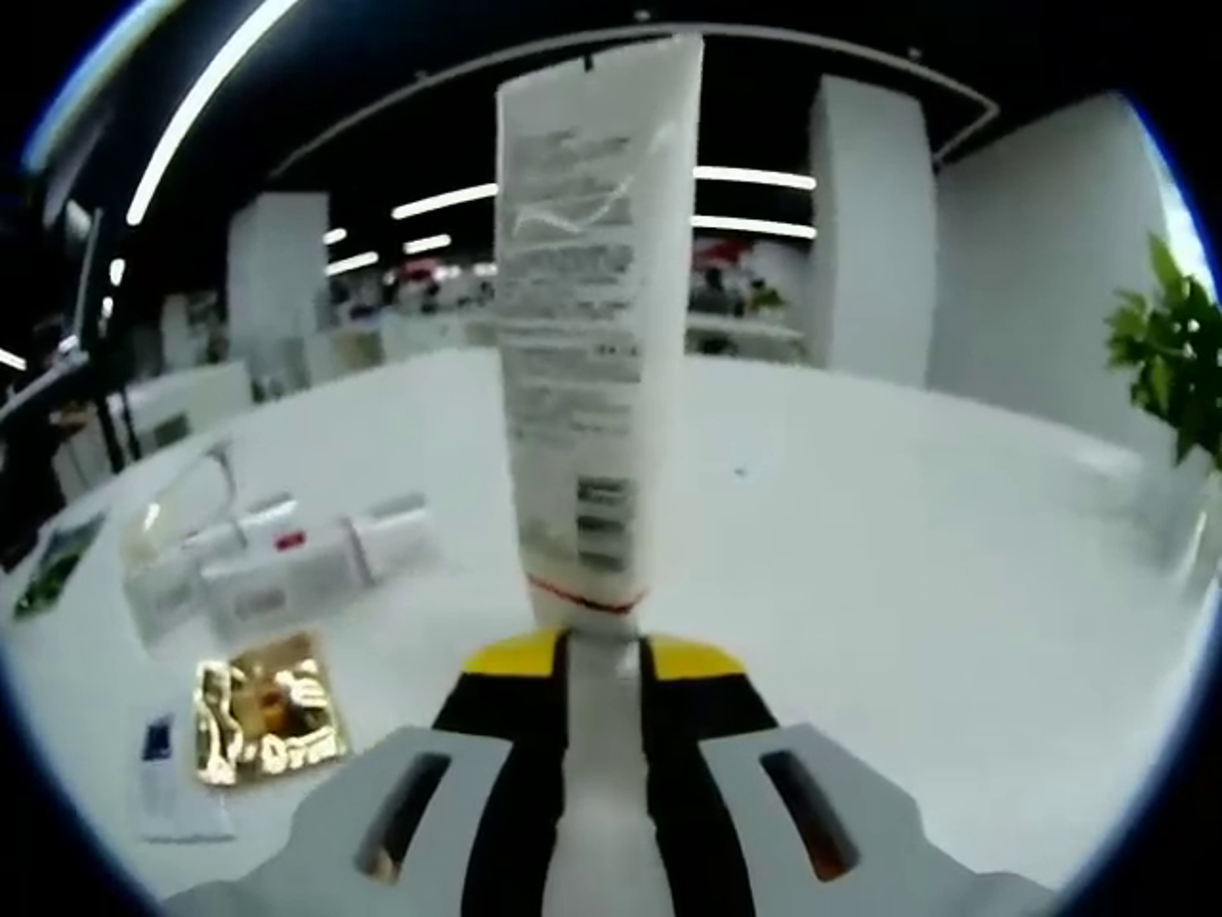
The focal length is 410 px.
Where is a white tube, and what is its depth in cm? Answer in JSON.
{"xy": [596, 163], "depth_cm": 6.9}
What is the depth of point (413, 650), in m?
0.134
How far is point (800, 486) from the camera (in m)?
0.271
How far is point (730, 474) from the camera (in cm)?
28.7
